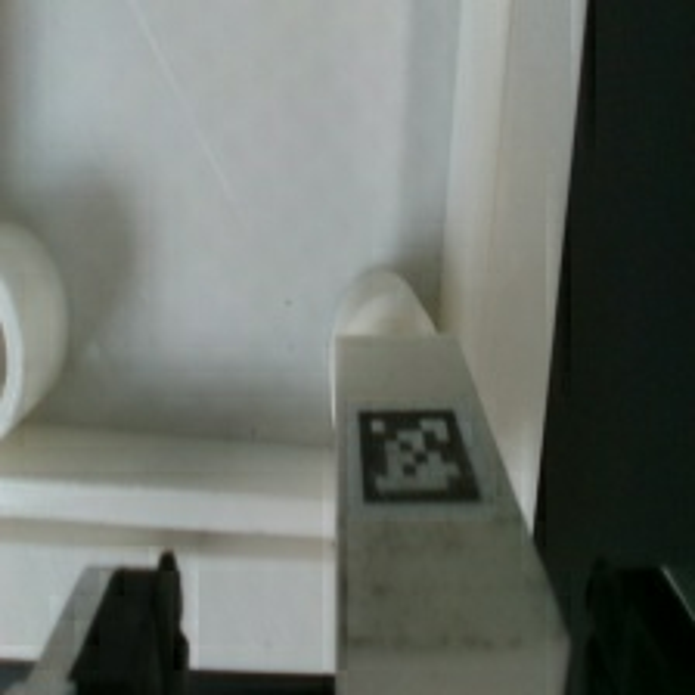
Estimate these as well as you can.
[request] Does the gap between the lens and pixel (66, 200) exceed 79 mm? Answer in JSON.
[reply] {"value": true}
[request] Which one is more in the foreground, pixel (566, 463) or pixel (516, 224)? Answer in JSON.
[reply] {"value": "pixel (516, 224)"}
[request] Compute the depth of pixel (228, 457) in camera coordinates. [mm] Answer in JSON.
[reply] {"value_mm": 152}
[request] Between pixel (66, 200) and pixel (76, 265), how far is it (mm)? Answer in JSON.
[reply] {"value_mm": 11}
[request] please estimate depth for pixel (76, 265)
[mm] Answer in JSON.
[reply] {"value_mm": 149}
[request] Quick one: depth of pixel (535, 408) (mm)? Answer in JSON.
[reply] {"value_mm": 143}
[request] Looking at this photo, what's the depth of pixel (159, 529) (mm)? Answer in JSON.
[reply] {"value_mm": 136}
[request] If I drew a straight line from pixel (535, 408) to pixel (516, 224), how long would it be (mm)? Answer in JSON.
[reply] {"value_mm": 31}
